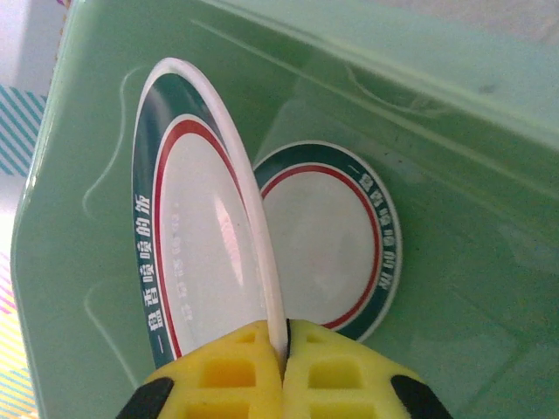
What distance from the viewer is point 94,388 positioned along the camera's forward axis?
0.717ft

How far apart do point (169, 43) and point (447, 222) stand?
0.774 feet

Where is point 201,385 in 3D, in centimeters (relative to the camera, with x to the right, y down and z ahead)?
(-1.4, 3.2, 6.3)

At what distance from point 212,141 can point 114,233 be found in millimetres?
229

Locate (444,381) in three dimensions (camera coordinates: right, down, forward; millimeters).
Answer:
(115, 116, 232)

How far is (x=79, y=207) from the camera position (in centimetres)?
28.5

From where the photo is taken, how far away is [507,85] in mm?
221

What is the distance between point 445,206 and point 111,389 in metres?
0.258

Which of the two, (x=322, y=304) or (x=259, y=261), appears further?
(x=322, y=304)

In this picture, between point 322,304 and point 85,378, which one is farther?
point 322,304

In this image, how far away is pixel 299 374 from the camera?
65 mm

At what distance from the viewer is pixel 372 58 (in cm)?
28.7

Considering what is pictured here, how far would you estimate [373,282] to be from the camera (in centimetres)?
25.2

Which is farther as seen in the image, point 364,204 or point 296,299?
point 296,299

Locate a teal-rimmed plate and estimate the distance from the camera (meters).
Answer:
(196, 253), 0.171 meters

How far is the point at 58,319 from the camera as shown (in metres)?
0.249

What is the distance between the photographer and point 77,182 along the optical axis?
0.895 feet

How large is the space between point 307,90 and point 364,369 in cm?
30.3
